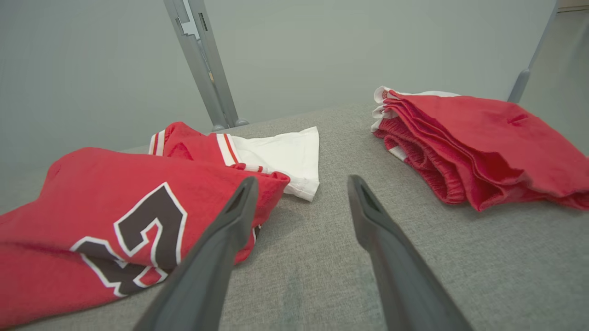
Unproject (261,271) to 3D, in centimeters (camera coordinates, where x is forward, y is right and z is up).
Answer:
(15.9, -2.3, -7.5)

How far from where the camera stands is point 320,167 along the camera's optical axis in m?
0.24

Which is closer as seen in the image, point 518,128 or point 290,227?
point 290,227

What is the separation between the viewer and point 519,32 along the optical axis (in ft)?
2.08

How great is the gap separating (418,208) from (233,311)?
16.0 cm

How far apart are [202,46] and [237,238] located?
1.890 feet

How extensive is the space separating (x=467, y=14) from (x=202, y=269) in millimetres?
839

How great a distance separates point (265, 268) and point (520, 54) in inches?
39.08

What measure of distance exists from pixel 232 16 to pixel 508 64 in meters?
0.85

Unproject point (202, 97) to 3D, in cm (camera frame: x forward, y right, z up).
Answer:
(59.2, -24.2, 17.6)

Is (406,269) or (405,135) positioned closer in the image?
(406,269)

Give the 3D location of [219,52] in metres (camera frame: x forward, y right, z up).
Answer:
(0.541, -0.181, 0.270)

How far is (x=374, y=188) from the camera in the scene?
209 millimetres

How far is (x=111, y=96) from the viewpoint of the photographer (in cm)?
54.1

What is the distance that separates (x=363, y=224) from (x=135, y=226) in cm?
14.5

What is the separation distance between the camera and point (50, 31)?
44.1cm

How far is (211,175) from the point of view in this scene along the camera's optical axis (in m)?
0.15

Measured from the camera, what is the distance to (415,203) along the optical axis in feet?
0.63

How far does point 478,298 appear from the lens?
133mm

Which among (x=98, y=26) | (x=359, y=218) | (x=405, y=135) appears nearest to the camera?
(x=359, y=218)

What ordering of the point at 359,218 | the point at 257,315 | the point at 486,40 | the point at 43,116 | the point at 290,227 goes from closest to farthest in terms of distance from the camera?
the point at 359,218
the point at 257,315
the point at 290,227
the point at 43,116
the point at 486,40

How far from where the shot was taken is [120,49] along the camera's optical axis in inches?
19.29

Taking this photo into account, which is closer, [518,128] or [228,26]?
[518,128]
